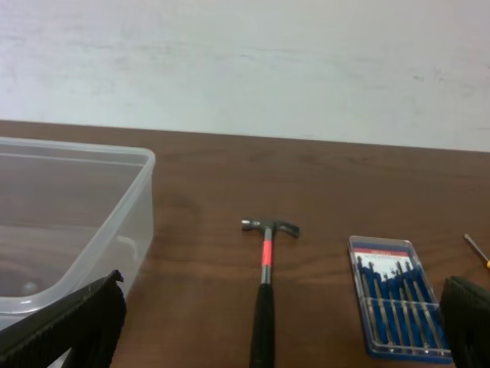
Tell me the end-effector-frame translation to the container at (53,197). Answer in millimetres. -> In the end effector's own frame, reaching the container at (53,197) takes a move of 230 millimetres left, 82 millimetres down and 224 millimetres forward.
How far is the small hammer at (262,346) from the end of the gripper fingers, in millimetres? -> About 190 millimetres from the small hammer at (262,346).
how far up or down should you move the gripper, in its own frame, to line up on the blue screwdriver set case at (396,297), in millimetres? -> The gripper should go 158 millimetres down.
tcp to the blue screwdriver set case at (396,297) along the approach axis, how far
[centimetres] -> 16.8 centimetres or so.
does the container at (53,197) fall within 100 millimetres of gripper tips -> No.
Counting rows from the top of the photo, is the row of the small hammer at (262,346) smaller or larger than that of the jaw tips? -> The row number is larger for the small hammer at (262,346).
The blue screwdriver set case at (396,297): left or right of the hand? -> I'd say right.
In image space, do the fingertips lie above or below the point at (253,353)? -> In the 2D image, the fingertips are above the point at (253,353).
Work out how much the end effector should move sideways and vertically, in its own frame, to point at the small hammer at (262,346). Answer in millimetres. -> It's 13 millimetres left and 154 millimetres down in the gripper's frame.
